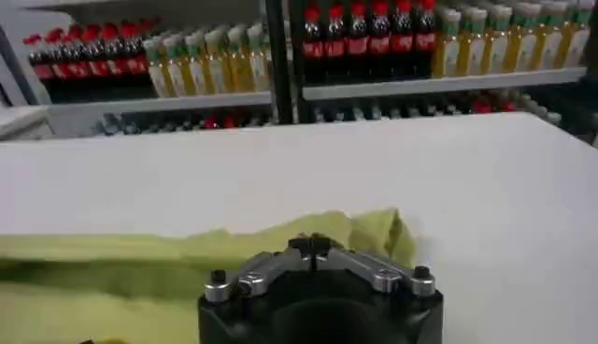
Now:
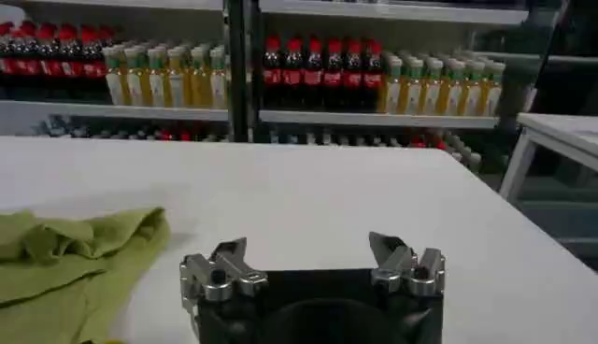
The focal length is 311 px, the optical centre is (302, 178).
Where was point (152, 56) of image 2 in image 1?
[190, 43]
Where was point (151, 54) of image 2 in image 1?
[189, 42]
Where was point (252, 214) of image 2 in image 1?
[315, 206]
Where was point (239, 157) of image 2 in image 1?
[291, 141]
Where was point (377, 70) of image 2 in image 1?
[430, 29]
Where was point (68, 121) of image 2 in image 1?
[120, 119]
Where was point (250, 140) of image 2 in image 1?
[295, 121]
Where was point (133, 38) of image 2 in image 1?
[170, 28]
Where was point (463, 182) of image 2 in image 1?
[565, 150]
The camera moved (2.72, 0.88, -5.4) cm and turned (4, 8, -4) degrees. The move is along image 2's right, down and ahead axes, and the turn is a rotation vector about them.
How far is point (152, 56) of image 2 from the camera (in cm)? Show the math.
In image 1: (190, 43)
Lens distortion: small
With the camera's turn undone = (190, 43) rotated by (-4, -8, 4) degrees = (152, 52)
Parallax in y = 52 - 56 = -4 px, too small to triangulate
Depth by eye ≈ 106.4 cm
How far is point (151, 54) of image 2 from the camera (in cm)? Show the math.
In image 1: (189, 42)
Lens distortion: small
With the camera's turn undone = (189, 42) rotated by (-4, -8, 4) degrees = (151, 51)
Parallax in y = 51 - 54 = -3 px, too small to triangulate
Depth by eye ≈ 106.3 cm
